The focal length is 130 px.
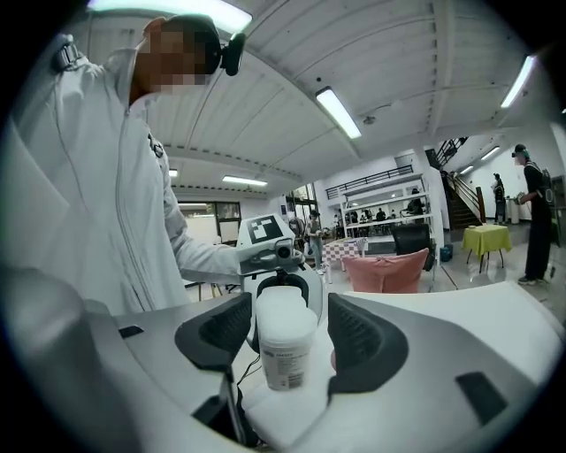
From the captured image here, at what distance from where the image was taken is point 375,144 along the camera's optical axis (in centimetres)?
273.5

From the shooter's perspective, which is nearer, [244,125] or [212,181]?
[244,125]

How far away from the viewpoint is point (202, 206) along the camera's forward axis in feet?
14.305

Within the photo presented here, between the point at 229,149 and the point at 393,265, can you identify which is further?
the point at 229,149

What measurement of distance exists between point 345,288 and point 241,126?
134.76 inches

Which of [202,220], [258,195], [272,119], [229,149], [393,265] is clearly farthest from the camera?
[258,195]

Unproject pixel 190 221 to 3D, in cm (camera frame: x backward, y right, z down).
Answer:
(-408.9, -337.8, -22.2)

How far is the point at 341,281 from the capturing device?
8.426 ft

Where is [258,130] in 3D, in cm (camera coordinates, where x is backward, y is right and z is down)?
(-207.2, -51.1, -176.0)

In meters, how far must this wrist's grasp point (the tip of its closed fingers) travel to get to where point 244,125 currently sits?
2.613

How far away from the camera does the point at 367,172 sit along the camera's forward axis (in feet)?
17.377

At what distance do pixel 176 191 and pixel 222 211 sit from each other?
70.31 inches

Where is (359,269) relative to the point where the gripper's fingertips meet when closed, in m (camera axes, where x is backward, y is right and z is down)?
(-0.834, 0.570, 0.269)

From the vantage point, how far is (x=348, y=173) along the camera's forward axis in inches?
220.14

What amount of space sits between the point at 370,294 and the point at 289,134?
2816mm

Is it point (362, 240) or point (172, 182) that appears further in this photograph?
point (172, 182)

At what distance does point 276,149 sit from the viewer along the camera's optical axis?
2.745 m

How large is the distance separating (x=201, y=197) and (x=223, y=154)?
2441 millimetres

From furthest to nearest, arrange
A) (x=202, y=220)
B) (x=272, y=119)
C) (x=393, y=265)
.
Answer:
(x=202, y=220)
(x=272, y=119)
(x=393, y=265)

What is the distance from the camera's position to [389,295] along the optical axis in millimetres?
461

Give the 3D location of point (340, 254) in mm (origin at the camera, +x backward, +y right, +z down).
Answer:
(-2369, 988, 492)

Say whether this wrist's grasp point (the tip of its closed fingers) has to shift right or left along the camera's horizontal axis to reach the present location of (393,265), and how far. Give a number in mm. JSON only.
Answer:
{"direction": "right", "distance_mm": 729}

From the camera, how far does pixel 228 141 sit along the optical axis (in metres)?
2.185

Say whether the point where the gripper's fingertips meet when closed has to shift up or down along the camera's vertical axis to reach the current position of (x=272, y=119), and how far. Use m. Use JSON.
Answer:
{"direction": "up", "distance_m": 1.859}

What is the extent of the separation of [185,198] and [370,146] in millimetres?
5863

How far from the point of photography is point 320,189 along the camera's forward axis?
6.142 m

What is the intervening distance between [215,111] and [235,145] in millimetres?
918
